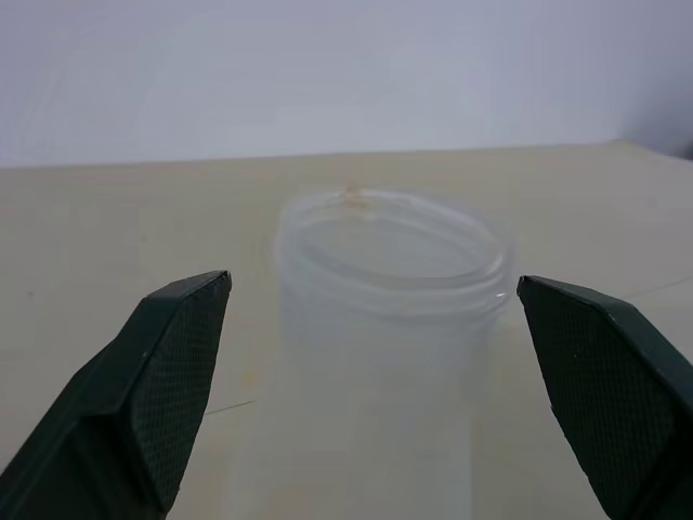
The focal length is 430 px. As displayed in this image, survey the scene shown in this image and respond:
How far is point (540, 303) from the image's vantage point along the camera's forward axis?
3.54 inches

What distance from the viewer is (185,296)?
0.07m

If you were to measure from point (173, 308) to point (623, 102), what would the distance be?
957mm

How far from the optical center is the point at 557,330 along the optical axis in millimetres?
84

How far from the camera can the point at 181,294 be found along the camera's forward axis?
75 mm

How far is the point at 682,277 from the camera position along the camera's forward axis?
352 millimetres

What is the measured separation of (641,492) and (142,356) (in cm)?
7.5

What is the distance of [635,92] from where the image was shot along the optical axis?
790 mm

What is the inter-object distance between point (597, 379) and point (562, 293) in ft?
0.06

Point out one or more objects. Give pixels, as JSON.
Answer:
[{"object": "bottle", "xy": [384, 326]}]

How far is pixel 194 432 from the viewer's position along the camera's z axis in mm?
77

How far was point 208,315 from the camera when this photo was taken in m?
0.08

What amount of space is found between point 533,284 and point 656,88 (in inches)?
37.62

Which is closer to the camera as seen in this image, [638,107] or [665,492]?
[665,492]

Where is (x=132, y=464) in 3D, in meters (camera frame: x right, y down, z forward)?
(-0.030, 0.028, 0.059)

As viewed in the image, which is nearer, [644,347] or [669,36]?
[644,347]

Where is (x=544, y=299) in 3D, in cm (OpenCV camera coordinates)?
(4.1, 0.8, 8.9)
